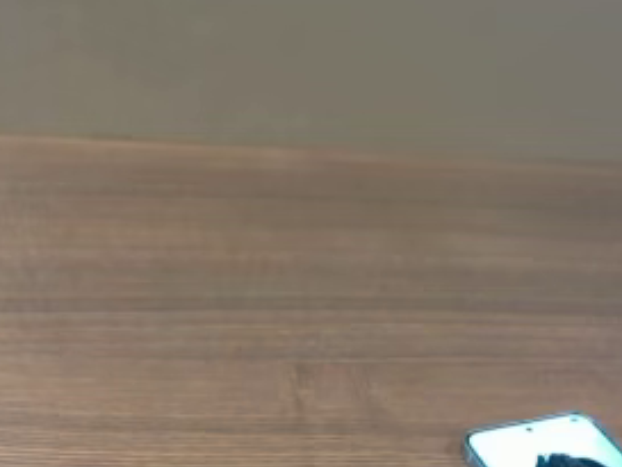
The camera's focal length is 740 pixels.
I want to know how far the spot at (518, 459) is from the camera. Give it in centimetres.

Around 34.4 centimetres.

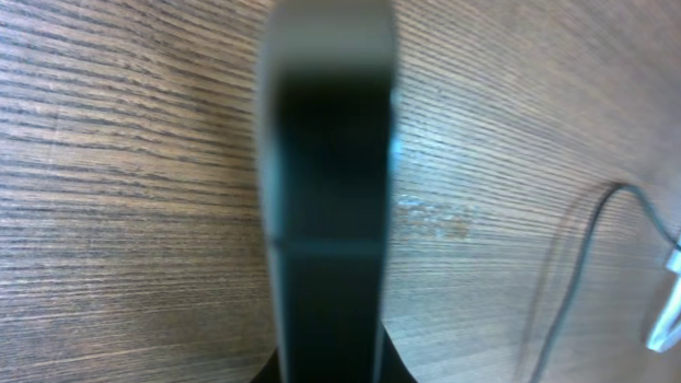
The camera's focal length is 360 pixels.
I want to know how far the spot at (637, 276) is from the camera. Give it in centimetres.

Around 32.2 centimetres.

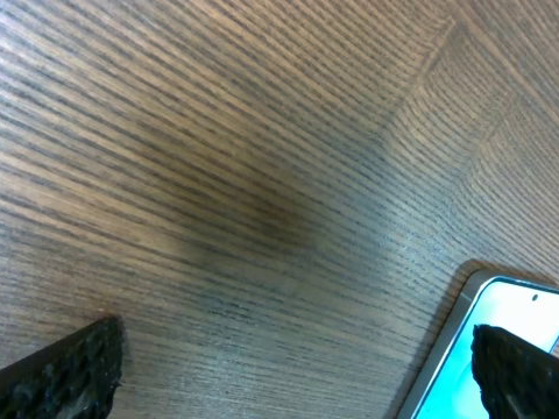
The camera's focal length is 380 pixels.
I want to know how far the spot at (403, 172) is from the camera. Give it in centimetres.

Around 11.6 centimetres.

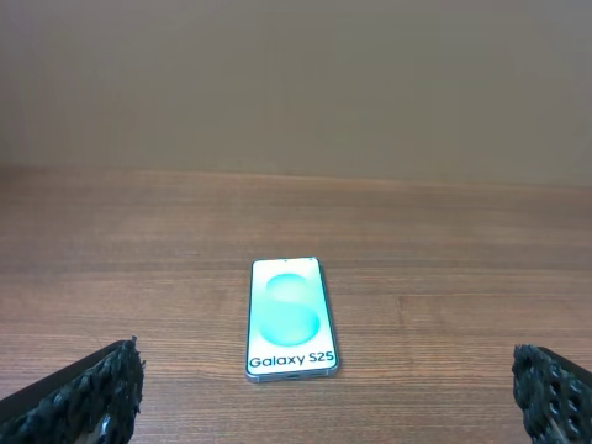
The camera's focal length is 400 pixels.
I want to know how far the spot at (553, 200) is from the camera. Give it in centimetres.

Around 56.1 centimetres.

